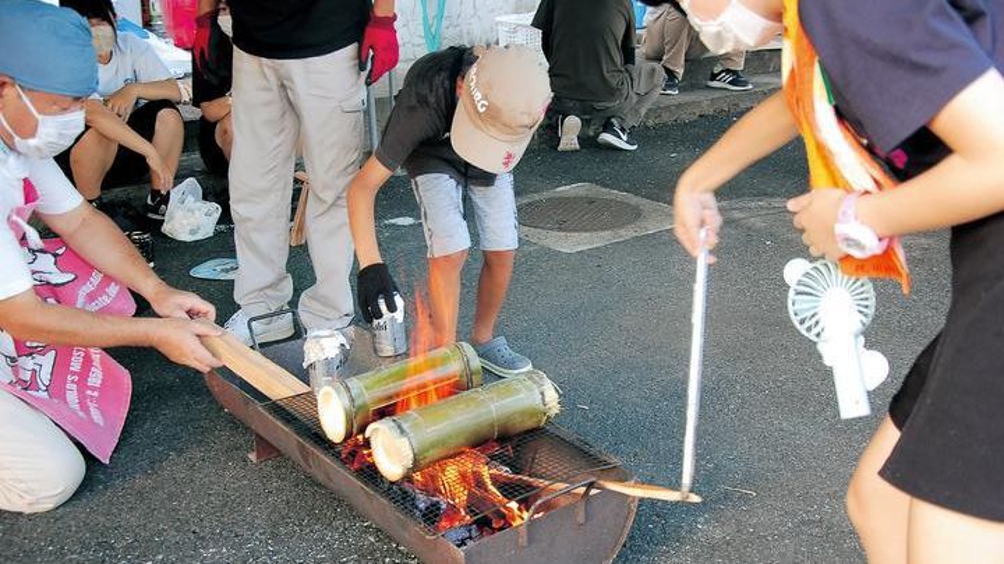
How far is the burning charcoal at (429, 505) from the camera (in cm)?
260.5
